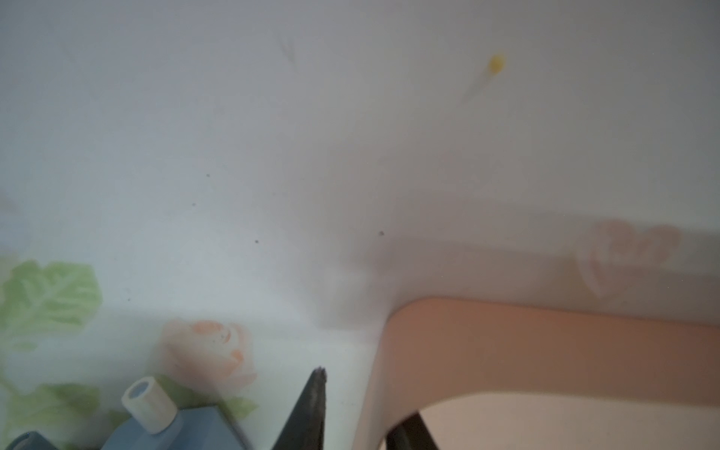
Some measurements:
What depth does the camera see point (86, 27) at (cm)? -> 6.2 cm
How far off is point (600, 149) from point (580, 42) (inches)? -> 1.2 in
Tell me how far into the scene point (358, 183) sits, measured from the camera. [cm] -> 8.0 cm
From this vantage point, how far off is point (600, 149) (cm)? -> 7.5 cm
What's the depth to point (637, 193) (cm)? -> 8.1 cm
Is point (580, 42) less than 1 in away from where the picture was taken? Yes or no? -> no
